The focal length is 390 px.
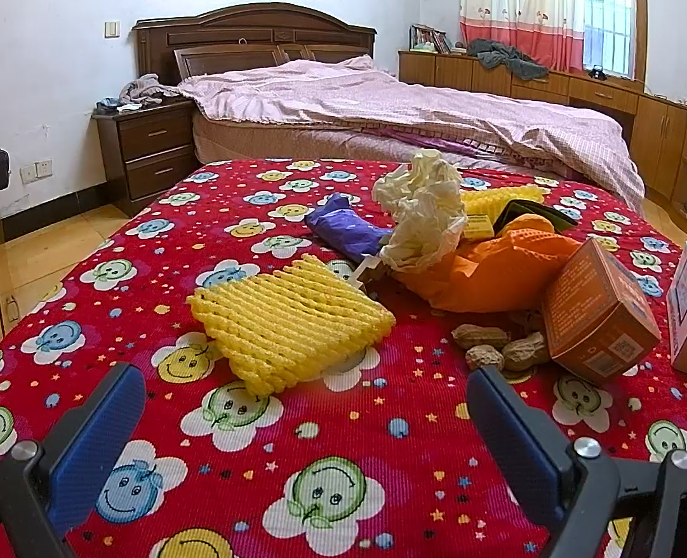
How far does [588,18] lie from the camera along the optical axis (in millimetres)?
2438

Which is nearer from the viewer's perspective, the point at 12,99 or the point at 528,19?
the point at 12,99

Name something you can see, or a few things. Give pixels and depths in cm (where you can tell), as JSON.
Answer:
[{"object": "red smiley-print cloth", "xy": [313, 470], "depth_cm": 13.3}, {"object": "dark nightstand", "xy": [148, 146], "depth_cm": 159.2}, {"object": "yellow foam net", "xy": [288, 321]}, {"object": "purple wrapper", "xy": [345, 232], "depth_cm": 26.6}, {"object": "orange box", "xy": [599, 312], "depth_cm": 14.2}, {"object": "crumpled white bag", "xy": [425, 210], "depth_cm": 21.4}]

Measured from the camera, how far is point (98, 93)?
155.2cm

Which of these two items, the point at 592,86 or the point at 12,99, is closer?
the point at 12,99

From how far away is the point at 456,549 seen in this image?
0.104m

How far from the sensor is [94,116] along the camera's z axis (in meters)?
1.526

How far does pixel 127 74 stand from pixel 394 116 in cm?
149.1

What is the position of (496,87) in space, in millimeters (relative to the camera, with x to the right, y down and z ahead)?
(1374, -1628, 2926)

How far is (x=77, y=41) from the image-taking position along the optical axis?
4.373 ft

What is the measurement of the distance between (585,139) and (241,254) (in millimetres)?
972

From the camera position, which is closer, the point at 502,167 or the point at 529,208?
the point at 529,208

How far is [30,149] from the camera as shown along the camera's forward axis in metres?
1.382

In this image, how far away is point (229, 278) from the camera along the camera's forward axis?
24.3cm

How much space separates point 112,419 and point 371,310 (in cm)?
13.3

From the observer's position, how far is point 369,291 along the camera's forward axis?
23.9 centimetres

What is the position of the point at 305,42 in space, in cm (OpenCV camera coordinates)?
(-24.2, -168.9, 242.5)

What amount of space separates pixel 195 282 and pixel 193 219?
103mm
